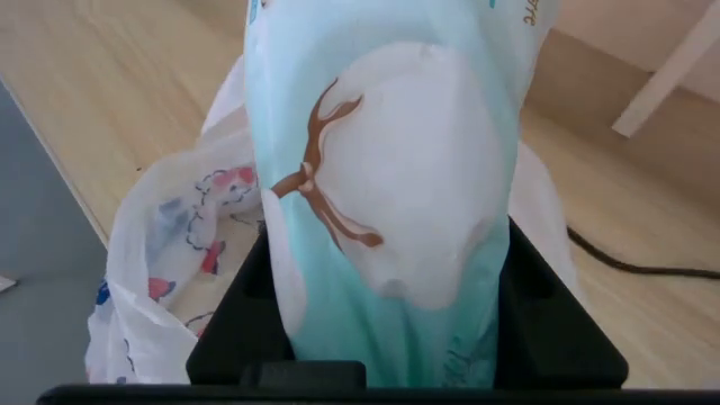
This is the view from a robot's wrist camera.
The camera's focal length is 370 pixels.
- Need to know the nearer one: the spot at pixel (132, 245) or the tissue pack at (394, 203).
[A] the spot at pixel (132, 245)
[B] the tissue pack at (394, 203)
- B
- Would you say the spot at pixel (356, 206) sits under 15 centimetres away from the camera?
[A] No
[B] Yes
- B
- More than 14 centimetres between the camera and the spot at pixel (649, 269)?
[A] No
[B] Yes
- B
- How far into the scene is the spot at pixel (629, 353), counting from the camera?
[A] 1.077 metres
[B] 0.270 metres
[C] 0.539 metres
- B
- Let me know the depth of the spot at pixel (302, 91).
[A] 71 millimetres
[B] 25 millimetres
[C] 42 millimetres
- A
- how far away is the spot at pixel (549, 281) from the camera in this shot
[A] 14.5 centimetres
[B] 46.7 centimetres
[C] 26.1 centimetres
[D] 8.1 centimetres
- D
